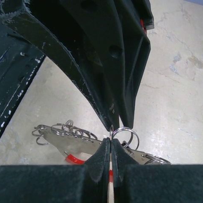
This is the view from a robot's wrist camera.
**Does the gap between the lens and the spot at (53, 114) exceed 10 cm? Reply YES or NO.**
YES

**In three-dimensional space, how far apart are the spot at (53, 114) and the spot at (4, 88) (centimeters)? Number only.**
8.9

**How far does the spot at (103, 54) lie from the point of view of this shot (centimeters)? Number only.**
11.2

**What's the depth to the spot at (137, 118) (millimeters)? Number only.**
297

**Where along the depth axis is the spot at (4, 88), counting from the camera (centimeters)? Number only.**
29.7

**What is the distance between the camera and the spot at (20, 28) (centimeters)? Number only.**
10.4

